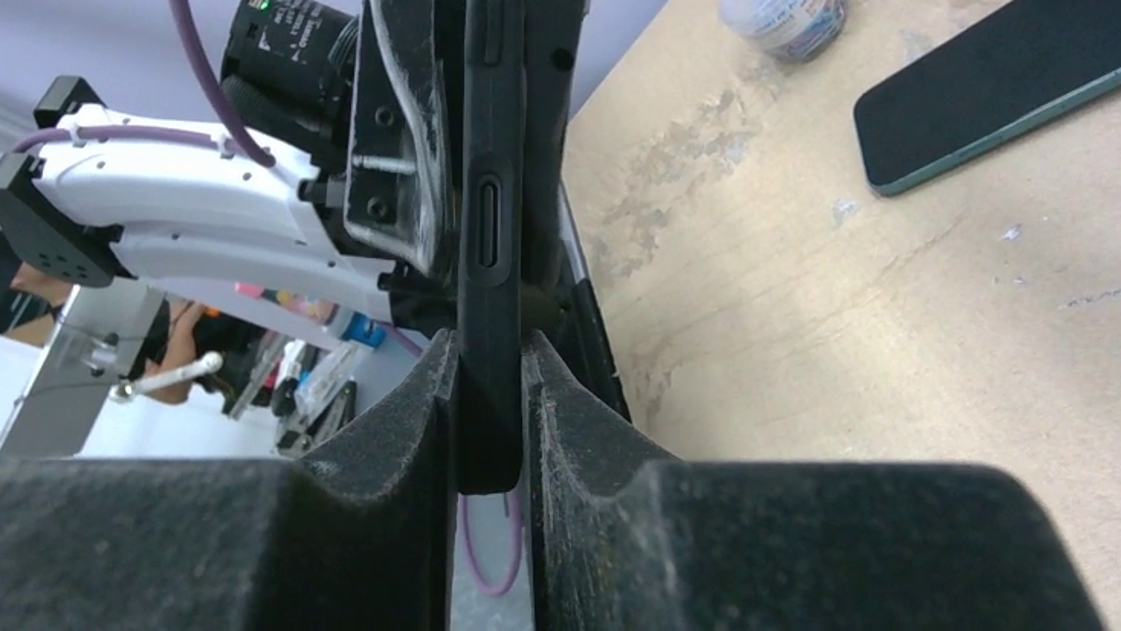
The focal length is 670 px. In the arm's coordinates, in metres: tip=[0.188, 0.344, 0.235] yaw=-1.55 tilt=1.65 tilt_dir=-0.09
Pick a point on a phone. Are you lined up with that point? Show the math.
Phone: pixel (1040, 57)
Going straight down, the gripper lands at: (997, 570)
Error right in the picture ≈ 0.125 m
Error up in the picture ≈ 0.176 m
Picture right, in the arm's axes = (cos(yaw), sin(yaw)) = (cos(-1.55), sin(-1.55)) = (0.021, -1.000)
Picture up, in the arm's axes = (-sin(yaw), cos(yaw)) = (1.000, 0.021)
Move = error right × picture right + error up × picture up = 0.125 × (0.021, -1.000) + 0.176 × (1.000, 0.021) = (0.179, -0.121) m
Target = tip + move = (0.188, 0.344) + (0.179, -0.121) = (0.367, 0.223) m
Length of the move = √(0.179² + (-0.121)²) = 0.216 m
Lined up (within 0.02 m)? 0.216 ≥ 0.02, so no
